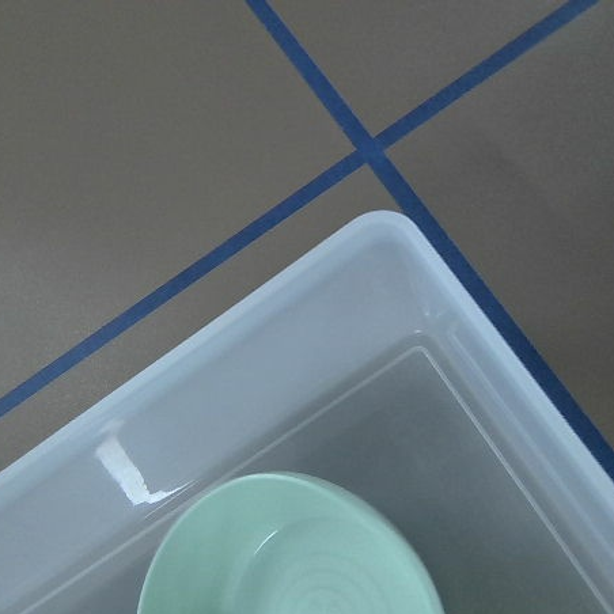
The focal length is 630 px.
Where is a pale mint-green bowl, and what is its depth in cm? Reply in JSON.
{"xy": [276, 556], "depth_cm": 27.1}
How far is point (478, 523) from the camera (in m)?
0.26
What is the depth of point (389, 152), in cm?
31.7
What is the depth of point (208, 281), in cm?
32.7
